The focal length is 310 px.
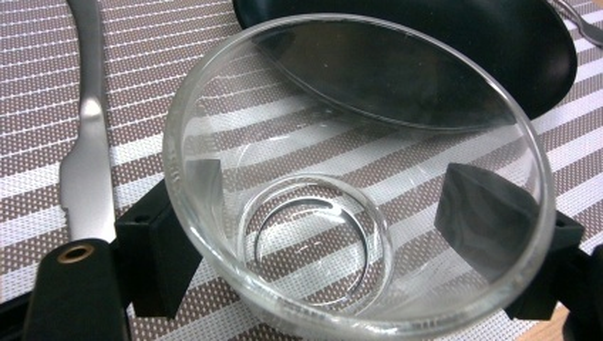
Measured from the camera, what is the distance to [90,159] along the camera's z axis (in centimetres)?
14.2

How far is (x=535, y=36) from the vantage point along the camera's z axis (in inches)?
8.07

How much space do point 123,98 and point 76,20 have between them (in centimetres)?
6.9

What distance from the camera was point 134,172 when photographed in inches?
5.71

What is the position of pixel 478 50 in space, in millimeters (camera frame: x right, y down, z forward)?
(123, -82, 210)

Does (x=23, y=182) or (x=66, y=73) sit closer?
(x=23, y=182)

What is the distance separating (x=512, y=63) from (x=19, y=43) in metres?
0.305

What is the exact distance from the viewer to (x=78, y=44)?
0.177 m

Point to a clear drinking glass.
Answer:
(356,176)

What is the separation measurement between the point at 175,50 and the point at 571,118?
9.97 inches

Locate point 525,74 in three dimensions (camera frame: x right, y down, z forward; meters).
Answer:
(0.139, -0.059, 0.189)

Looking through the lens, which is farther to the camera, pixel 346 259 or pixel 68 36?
pixel 68 36

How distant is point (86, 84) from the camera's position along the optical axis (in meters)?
0.160

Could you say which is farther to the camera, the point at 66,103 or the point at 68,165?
the point at 66,103

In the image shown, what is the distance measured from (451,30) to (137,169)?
0.223 metres

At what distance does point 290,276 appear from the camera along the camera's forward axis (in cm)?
11.8

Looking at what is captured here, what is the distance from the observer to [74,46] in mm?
184

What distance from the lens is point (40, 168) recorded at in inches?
5.56

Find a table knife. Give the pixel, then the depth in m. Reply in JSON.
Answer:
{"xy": [87, 142], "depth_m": 0.146}
